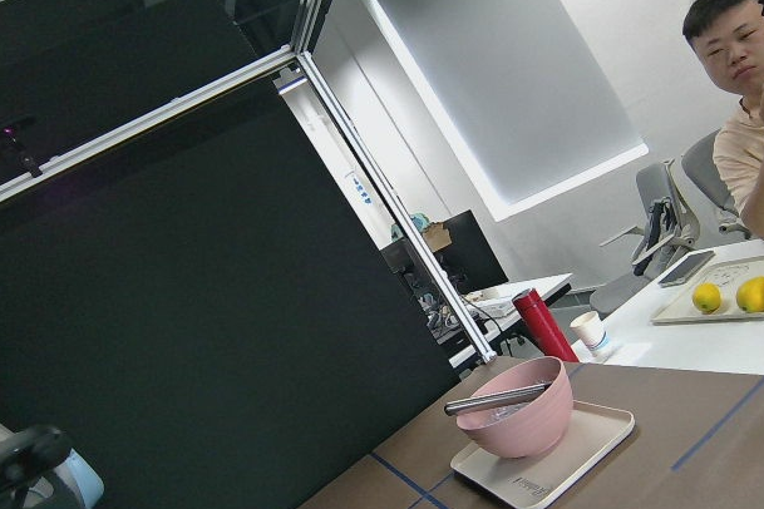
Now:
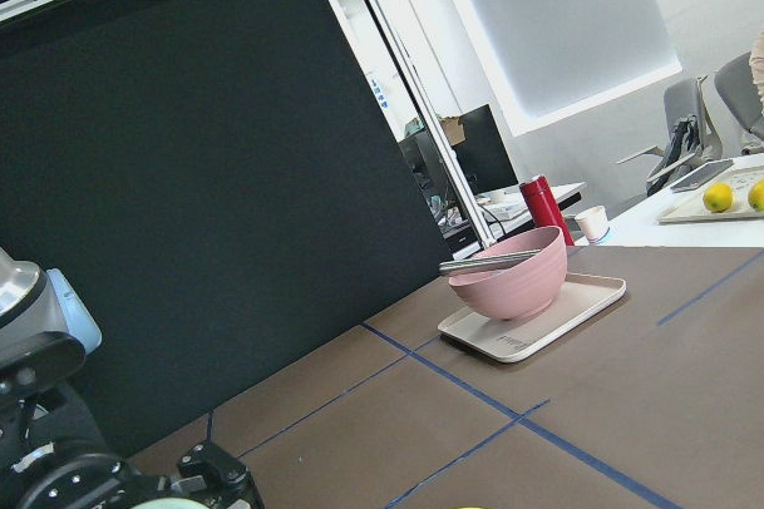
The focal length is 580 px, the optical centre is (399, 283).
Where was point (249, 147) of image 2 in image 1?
[246, 289]
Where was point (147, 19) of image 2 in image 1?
[141, 181]
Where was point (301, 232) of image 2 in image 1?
[303, 366]
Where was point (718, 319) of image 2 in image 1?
[732, 465]
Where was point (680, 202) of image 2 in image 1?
[669, 300]
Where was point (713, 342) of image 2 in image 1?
[732, 495]
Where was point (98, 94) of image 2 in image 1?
[97, 256]
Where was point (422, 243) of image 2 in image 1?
[422, 361]
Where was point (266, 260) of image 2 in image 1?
[270, 398]
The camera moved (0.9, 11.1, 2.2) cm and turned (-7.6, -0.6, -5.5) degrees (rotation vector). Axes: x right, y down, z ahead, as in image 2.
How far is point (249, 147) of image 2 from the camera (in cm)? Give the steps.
Match in image 1: (246, 289)
Lens distortion: small
With the camera's turn undone = (246, 289) rotated by (7.6, 0.6, 5.5) degrees = (255, 197)
Disparity in y = 197 - 147 = 50 px
Pixels from centre = 197 - 283 = -86 px
Depth = (focal length * move down - pixels from centre * move ahead) / disparity = (580 * 11.1 - (-86) * 2.2) / 50 = (6438 - (-189.2)) / 50 = 6627.2 / 50 = 132.5 cm
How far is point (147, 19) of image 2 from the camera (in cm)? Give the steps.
Match in image 1: (141, 181)
Lens distortion: small
With the camera's turn undone = (141, 181) rotated by (7.6, 0.6, 5.5) degrees = (154, 75)
Disparity in y = 75 - 19 = 56 px
Pixels from centre = 75 - 283 = -208 px
Depth = (focal length * move down - pixels from centre * move ahead) / disparity = (580 * 11.1 - (-208) * 2.2) / 56 = (6438 - (-457.6)) / 56 = 6895.6 / 56 = 123.1 cm
